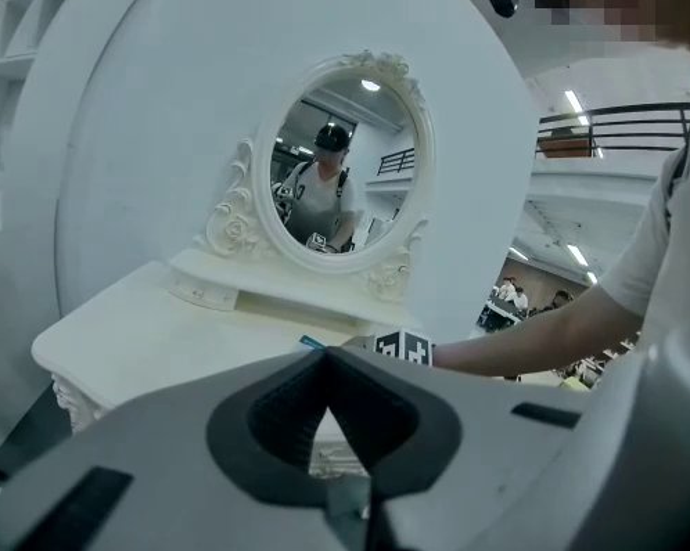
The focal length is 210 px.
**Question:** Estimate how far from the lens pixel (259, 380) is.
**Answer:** about 77 millimeters

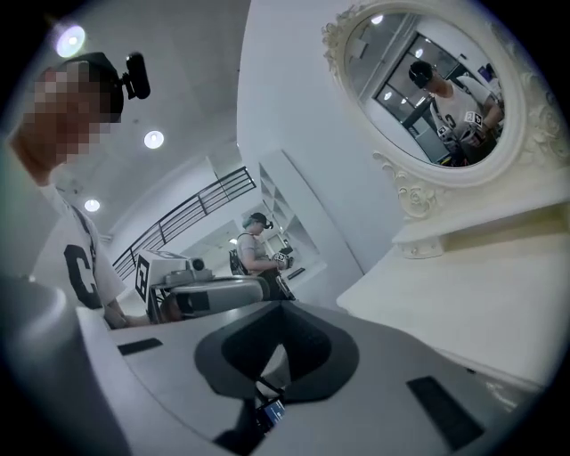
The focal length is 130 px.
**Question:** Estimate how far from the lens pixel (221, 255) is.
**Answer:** about 3857 millimeters

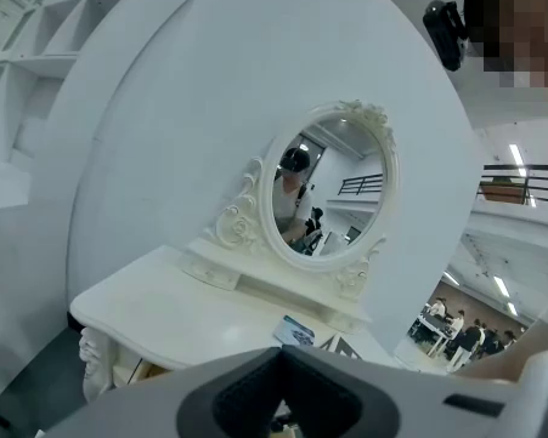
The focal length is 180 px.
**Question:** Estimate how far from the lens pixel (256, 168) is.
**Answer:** about 626 millimeters

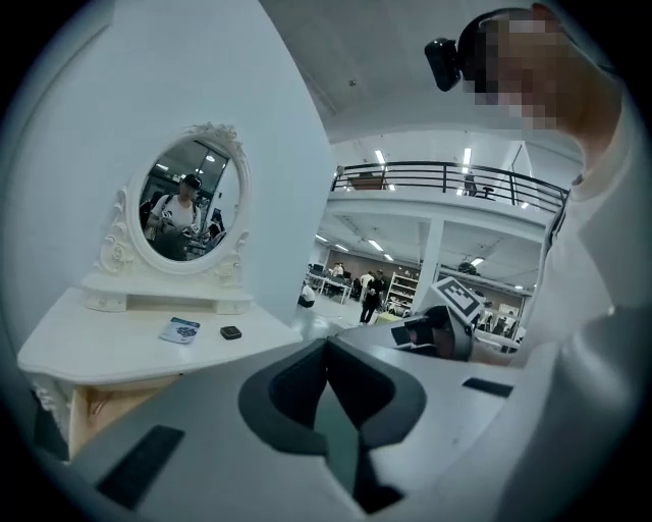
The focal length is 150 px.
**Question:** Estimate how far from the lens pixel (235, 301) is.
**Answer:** about 671 millimeters

